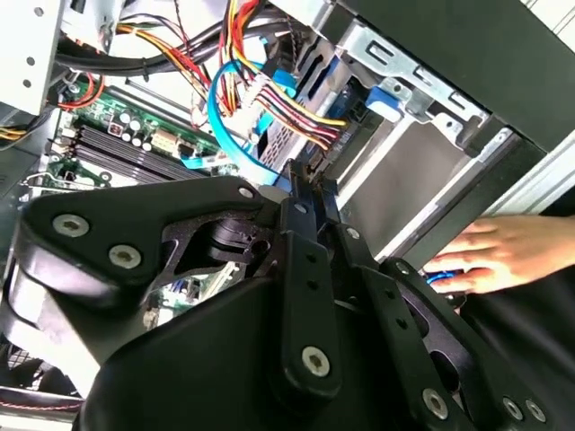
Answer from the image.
the point at 529,93 camera distance:
15.7 centimeters.
the point at 106,203 camera distance:
7.9 centimeters.
the point at 140,143 camera distance:
31.0 centimeters.
